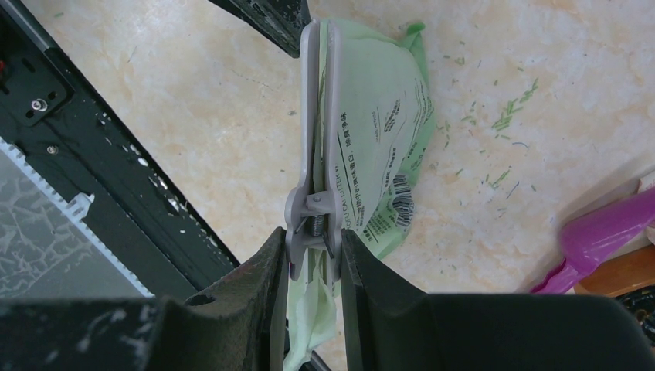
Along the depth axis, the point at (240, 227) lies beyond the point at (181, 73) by 55 mm.
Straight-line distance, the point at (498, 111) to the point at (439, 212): 131 mm.
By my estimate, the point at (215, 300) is 72 mm from the camera.
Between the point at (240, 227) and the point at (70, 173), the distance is 206 mm.
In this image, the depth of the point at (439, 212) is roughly 405 mm.
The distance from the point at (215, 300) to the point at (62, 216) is 446 mm.
